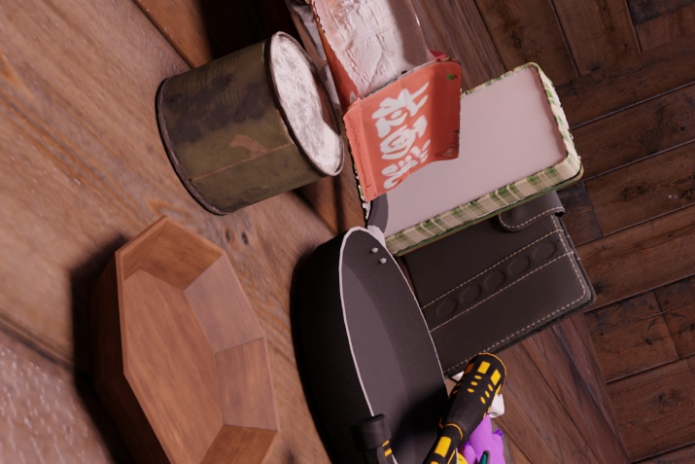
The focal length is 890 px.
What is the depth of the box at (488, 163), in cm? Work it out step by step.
Opposite edges: (383, 230), (575, 148)
Real size ≈ 19.3 cm
Apparent size = √((575 − 383)² + (230 − 148)²) = 209 px
Depth = focal length × real size / apparent size = 890 × 19.3 / 209 = 82.2 cm
